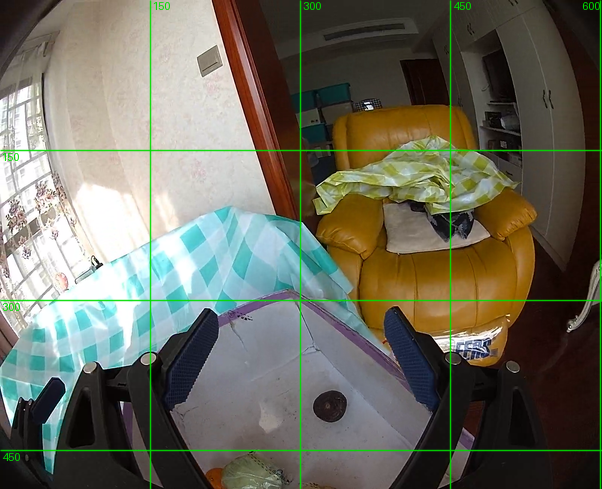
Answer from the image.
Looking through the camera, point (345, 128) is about 118.8 cm away.
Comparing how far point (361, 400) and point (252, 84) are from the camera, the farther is point (252, 84).
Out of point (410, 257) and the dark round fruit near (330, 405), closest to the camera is the dark round fruit near (330, 405).
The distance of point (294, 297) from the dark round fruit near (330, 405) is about 13.6 cm.
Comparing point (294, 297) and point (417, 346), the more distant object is point (294, 297).
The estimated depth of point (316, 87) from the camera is 358.6 cm.
